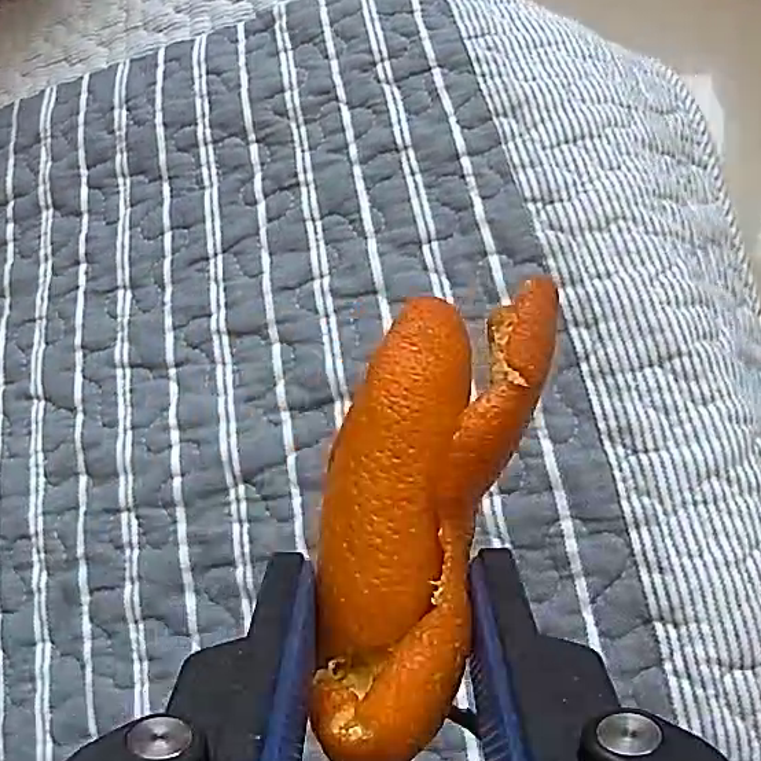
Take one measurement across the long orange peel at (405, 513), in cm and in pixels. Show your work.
True span ≈ 2.2 cm
Opposite edges: (325, 490), (471, 532)
Span in pixels = √((471 − 325)² + (532 − 490)²) = 152 px
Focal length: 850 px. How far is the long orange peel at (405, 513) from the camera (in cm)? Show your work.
Depth = focal length × true span ÷ span in pixels = 850 × 2.2 ÷ 152 = 12.3 cm
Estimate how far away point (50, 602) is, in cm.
28.9
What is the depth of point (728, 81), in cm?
66.2
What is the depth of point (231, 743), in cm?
8.0
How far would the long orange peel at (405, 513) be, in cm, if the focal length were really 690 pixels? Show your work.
Depth = focal length × true span ÷ span in pixels = 690 × 2.2 ÷ 152 = 10.0 cm
